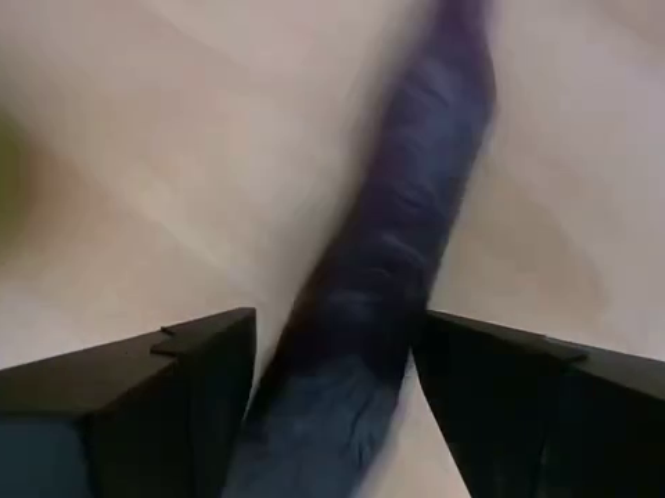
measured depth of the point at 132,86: 10.2 centimeters
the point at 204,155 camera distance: 10.3 centimeters
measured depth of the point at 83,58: 10.2 centimeters
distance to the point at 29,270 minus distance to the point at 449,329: 2.6 centimeters
